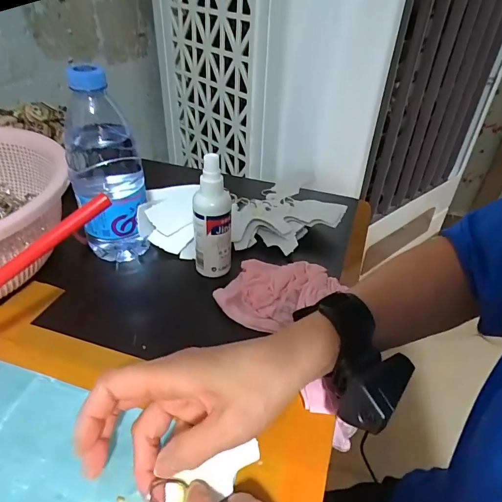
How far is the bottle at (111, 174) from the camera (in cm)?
39.2
